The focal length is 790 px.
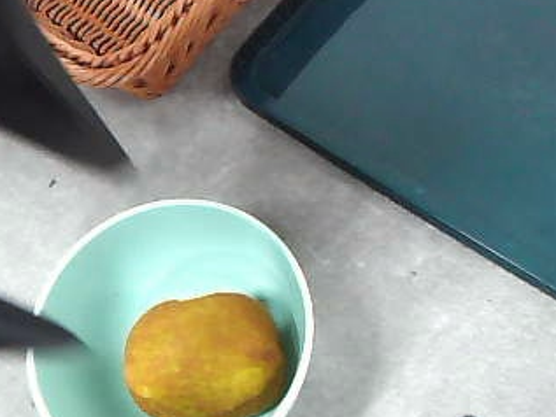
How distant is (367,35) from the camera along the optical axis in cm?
43.0

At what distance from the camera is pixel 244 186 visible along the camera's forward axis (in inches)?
15.94

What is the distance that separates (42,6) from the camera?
0.471 meters

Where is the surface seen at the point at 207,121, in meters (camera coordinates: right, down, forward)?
(-0.038, -0.047, 0.426)

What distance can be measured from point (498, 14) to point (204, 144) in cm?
16.5

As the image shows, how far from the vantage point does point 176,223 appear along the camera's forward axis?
0.359m

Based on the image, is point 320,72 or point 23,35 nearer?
point 23,35

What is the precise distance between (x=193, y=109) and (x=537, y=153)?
0.576ft

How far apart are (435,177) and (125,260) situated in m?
0.152

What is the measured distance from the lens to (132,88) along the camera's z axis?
424 millimetres

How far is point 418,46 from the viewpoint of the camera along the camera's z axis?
422mm

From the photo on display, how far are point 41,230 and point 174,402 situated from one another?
14.6cm

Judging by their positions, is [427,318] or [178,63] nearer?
[427,318]

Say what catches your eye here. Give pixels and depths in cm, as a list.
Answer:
- plate [520,100]: 39.8 cm
- teal-green bowl [102,277]: 35.4 cm
- orange-brown fruit [204,356]: 31.5 cm

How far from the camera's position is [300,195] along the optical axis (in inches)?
15.65

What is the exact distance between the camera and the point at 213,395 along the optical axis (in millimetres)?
314

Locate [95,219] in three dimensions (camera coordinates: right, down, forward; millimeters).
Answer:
(-96, 6, 411)
